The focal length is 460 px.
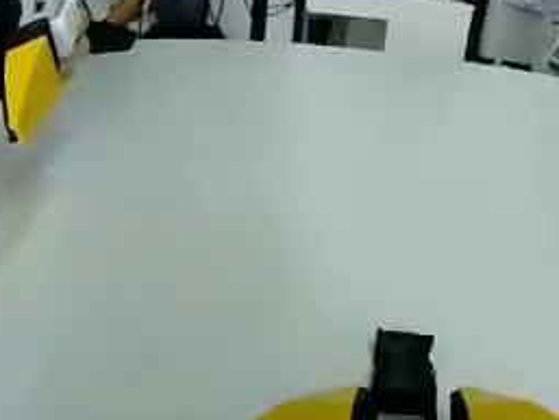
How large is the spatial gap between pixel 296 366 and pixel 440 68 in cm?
52.4

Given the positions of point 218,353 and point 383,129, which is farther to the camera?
point 383,129

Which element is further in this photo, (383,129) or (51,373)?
(383,129)

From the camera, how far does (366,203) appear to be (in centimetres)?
24.1

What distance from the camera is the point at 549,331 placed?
0.157m

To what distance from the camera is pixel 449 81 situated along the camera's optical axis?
0.504 metres

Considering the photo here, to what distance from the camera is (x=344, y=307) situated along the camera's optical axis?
0.567 ft

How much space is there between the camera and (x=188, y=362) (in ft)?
0.485

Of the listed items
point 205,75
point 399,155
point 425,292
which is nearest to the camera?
point 425,292

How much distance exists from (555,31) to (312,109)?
3.672m

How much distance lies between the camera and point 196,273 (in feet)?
0.618

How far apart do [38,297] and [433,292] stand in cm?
16.5

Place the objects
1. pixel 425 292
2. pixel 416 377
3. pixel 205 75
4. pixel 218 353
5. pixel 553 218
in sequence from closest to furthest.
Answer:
1. pixel 416 377
2. pixel 218 353
3. pixel 425 292
4. pixel 553 218
5. pixel 205 75

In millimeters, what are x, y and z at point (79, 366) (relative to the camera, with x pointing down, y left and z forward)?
(52, 72, 142)

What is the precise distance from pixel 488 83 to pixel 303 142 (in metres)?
0.341

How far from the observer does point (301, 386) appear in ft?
0.462

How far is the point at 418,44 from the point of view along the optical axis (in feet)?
6.256

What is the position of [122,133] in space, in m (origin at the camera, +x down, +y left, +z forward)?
(-0.051, 0.113, 0.310)

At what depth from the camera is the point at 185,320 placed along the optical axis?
165 mm

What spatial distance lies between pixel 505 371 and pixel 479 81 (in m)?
0.473

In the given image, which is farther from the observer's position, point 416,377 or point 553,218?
point 553,218

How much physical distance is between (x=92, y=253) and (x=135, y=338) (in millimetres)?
57

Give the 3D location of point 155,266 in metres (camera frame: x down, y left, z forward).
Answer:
(0.024, 0.054, 0.191)
